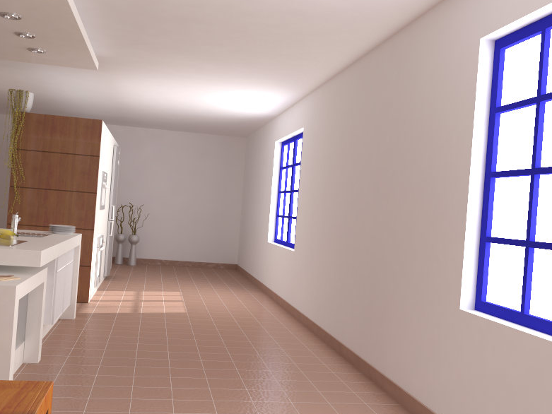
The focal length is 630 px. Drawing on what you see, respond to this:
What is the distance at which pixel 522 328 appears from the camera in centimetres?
283

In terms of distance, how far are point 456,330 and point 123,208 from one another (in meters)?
8.96

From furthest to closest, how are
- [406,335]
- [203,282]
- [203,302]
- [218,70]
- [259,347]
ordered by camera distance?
[203,282]
[203,302]
[218,70]
[259,347]
[406,335]

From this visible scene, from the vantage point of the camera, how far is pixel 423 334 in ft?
12.2

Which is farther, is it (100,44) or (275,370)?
(100,44)

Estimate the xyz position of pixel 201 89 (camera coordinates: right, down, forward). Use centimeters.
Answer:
(-86, -136, 727)

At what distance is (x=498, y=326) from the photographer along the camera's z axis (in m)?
2.94

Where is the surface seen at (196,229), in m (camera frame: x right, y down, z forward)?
(-1.48, 0.42, 11.70)

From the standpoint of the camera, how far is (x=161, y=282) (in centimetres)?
898

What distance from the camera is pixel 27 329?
4209 mm

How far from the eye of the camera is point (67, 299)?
554 centimetres

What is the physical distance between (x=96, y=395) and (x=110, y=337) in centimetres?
160

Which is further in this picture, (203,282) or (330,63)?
(203,282)

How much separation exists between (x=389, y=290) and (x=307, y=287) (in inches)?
90.0

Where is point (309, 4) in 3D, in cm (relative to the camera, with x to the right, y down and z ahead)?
(22, -131, 405)

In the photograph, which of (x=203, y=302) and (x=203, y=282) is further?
(x=203, y=282)

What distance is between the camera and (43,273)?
4174 mm

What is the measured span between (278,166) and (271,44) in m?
3.90

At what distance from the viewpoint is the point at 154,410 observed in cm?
345

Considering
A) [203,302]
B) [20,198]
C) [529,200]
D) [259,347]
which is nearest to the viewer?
[529,200]

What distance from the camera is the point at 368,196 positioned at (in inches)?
191

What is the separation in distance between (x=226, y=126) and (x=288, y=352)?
5.86 m

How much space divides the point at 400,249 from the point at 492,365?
1.29 m
